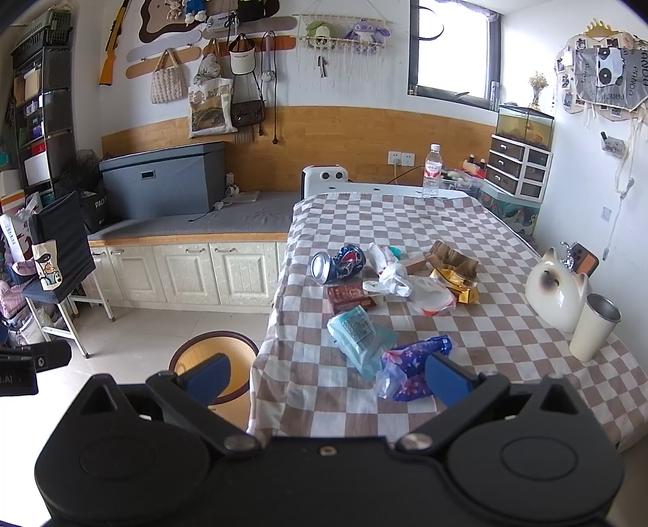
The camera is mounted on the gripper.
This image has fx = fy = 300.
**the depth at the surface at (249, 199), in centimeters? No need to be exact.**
About 169 cm.

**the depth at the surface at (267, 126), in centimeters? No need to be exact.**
About 160 cm.

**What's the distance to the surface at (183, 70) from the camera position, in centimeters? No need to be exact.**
About 137 cm.

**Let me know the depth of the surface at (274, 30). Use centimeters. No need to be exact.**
About 128 cm.

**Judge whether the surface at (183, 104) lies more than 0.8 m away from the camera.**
Yes.

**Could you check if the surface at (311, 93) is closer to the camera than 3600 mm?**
Yes.

